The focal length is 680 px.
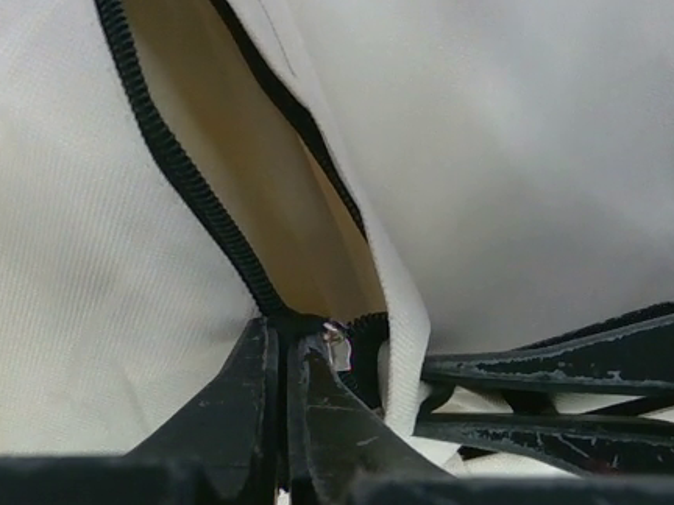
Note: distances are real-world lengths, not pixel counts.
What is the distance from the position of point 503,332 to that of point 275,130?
0.099 m

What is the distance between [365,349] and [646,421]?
0.064 metres

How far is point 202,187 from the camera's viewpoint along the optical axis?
0.167 metres

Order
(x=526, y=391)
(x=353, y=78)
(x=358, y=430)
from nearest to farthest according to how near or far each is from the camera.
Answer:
(x=358, y=430) < (x=526, y=391) < (x=353, y=78)

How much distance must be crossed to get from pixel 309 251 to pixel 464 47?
0.083 m

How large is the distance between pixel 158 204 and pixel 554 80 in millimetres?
127

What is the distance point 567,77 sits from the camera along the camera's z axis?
0.214 m

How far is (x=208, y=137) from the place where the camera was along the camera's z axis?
175mm

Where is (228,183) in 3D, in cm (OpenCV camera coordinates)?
(-2.9, -1.8, 17.4)

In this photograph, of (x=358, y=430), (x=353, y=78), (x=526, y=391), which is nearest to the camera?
(x=358, y=430)

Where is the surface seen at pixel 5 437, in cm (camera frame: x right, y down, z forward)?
(-9.5, 5.3, 18.5)

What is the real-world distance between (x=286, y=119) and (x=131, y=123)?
42 mm

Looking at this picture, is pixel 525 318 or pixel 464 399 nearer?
pixel 464 399

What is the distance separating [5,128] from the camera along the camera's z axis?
0.169 meters

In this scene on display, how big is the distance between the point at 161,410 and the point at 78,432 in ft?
0.082

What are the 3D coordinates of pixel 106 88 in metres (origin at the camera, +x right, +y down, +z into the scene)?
(-0.060, -0.043, 0.170)

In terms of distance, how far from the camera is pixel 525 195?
21.3cm

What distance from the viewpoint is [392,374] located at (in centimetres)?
16.7

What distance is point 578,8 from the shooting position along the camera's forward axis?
0.704 feet

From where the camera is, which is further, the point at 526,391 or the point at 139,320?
the point at 139,320

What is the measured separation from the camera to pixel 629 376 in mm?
140

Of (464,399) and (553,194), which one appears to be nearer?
(464,399)

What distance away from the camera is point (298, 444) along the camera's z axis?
82 mm
